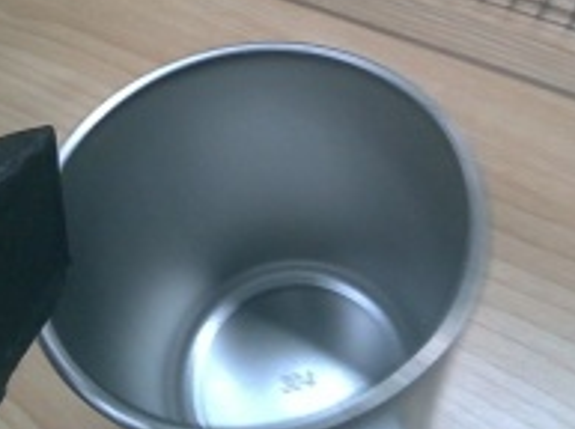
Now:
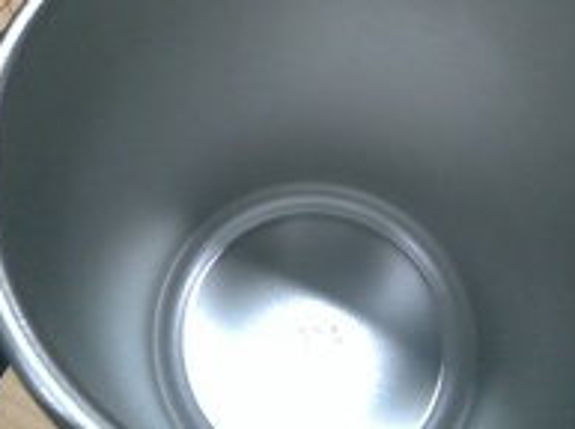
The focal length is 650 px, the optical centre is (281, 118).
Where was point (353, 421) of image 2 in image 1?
out of view
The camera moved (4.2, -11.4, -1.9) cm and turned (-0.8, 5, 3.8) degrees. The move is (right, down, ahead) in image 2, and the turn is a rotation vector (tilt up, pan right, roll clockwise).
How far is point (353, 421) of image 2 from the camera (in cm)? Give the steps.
Same point in image 1: out of view, so can't triangulate
Depth by eye ≈ 9.8 cm
